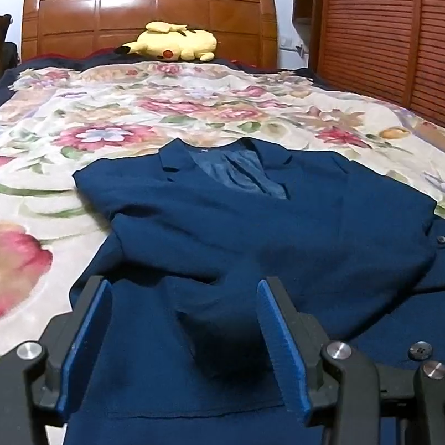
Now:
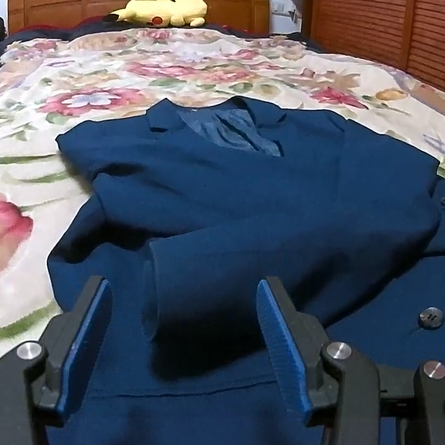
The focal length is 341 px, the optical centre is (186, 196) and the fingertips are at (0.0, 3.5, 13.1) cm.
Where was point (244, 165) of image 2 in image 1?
[252, 206]
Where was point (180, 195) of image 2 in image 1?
[193, 236]
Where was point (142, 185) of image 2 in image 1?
[157, 225]
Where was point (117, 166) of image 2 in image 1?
[133, 207]
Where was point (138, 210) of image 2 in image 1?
[154, 250]
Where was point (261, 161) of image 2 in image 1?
[268, 203]
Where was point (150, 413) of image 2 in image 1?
[164, 432]
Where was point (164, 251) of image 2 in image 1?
[178, 287]
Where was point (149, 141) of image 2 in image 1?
[163, 183]
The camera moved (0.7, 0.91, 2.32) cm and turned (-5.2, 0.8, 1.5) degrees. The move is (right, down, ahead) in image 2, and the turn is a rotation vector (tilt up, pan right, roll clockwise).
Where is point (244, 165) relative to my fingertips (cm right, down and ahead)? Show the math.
Same point in image 1: (252, 206)
Lens distortion: small
Corrected for the turn = (252, 206) rotated by (5.2, -0.8, -1.5) degrees = (247, 173)
Disparity in y = 173 - 165 = 8 px, too small to triangulate
Estimated depth ~ 34.8 cm
Right of the camera = (x - centre x) * depth / focal length = (244 - 186) * 34.8 / 341 = 5.9 cm
Down from the camera = (y - centre y) * depth / focal length = (165 - 196) * 34.8 / 341 = -3.2 cm
From the fingertips = (right, down, depth) - fingertips = (5.9, -3.2, 34.8) - (0.0, 3.5, 13.1) = (5.9, -6.7, 21.7) cm
Between the fingers? no
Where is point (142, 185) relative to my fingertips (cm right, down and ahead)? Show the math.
Same point in image 1: (157, 225)
Lens distortion: small
Corrected for the turn = (157, 225) rotated by (5.2, -0.8, -1.5) degrees = (153, 195)
Disparity in x = 153 - 142 = 11 px
Pixels from centre = 153 - 186 = -33 px
Depth = (focal length * move right - pixels from centre * move ahead) / disparity = (341 * 0.7 - (-33) * 2.32) / 11 = (238.7 - (-76.56)) / 11 = 315.26 / 11 = 28.7 cm
Right of the camera = (x - centre x) * depth / focal length = (142 - 186) * 28.7 / 341 = -3.7 cm
Down from the camera = (y - centre y) * depth / focal length = (185 - 196) * 28.7 / 341 = -0.9 cm
From the fingertips = (right, down, depth) - fingertips = (-3.7, -0.9, 28.7) - (0.0, 3.5, 13.1) = (-3.7, -4.4, 15.6) cm
Between the fingers? no
